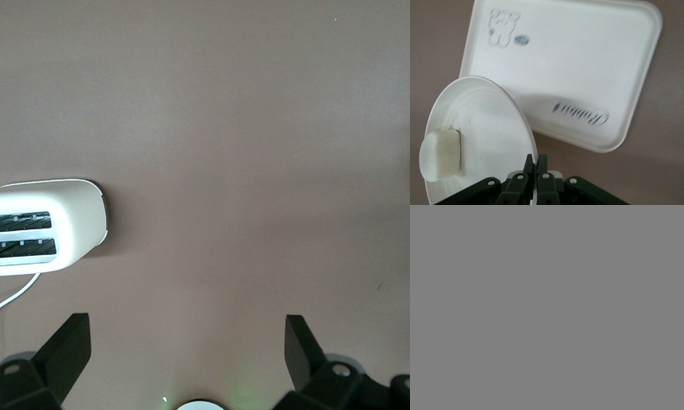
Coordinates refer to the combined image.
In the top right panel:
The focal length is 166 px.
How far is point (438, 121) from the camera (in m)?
0.241
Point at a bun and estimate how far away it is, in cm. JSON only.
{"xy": [441, 154], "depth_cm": 21.8}
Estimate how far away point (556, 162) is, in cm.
27.8
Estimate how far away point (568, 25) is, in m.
0.260
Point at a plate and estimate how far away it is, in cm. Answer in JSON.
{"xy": [483, 124], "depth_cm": 22.1}
